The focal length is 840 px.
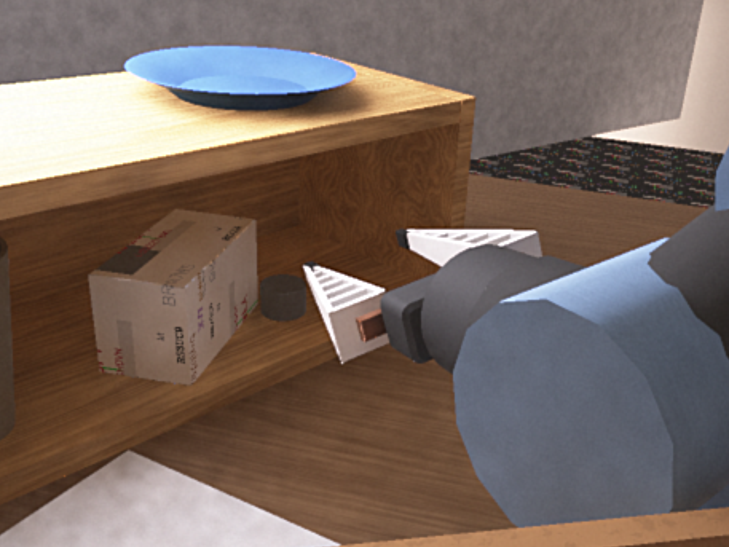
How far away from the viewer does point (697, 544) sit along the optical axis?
230 millimetres

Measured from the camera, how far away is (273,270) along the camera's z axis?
752 mm

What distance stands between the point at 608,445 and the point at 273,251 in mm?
555

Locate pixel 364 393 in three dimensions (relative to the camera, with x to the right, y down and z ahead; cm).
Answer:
(0.1, 8.6, 60.7)

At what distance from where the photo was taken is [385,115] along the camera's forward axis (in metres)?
0.60

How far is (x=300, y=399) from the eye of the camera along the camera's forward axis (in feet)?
1.96

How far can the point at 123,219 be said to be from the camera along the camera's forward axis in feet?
2.34

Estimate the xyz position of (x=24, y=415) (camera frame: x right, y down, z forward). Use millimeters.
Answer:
(-210, 89, 543)

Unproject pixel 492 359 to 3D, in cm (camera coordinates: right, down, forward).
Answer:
(4.6, 3.1, 29.9)

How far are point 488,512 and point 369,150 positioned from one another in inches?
14.32

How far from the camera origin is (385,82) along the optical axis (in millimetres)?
699

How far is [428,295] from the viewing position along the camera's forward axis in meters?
0.40

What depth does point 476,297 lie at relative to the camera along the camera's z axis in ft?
1.20

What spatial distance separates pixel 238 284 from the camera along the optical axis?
641 millimetres
